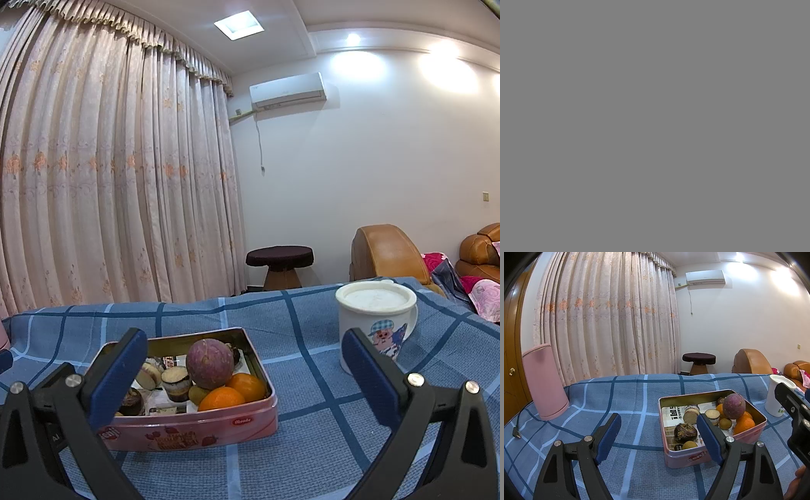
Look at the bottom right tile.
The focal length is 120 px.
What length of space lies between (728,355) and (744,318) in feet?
2.94

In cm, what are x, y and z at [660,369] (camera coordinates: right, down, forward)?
(4.4, -24.0, 205.7)

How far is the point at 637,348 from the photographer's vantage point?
1.45 metres

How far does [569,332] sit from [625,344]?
2.205 ft

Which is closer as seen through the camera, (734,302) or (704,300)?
(734,302)

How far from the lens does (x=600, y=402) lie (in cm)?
32.0

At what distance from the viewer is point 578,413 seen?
0.29 m

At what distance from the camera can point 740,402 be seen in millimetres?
175

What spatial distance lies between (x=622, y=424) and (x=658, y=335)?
71.97 inches

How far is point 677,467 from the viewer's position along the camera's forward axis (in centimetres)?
14.2

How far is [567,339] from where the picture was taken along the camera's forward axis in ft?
2.31

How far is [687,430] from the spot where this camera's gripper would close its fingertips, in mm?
90

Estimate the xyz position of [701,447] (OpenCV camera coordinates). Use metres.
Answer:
(0.057, 0.085, 0.131)

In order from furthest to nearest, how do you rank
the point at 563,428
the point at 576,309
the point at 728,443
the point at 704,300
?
the point at 704,300, the point at 576,309, the point at 563,428, the point at 728,443

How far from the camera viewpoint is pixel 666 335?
1998 mm

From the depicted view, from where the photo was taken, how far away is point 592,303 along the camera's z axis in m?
0.81

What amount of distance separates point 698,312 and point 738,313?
2.787 ft

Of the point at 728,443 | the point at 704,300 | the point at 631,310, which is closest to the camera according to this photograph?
the point at 728,443

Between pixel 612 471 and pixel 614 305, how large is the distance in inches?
54.87

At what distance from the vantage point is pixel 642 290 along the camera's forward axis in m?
1.26

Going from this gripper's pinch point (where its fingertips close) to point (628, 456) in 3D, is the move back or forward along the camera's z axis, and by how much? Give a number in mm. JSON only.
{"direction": "forward", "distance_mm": 39}

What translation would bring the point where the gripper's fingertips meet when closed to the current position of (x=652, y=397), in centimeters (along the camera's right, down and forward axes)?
(-1.5, 0.5, 19.1)

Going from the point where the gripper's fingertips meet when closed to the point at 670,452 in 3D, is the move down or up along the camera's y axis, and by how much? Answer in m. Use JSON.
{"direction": "down", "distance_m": 0.054}

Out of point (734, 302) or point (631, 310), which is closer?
point (631, 310)

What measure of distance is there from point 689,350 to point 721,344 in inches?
28.51

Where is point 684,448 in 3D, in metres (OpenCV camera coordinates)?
(0.041, 0.102, 0.162)
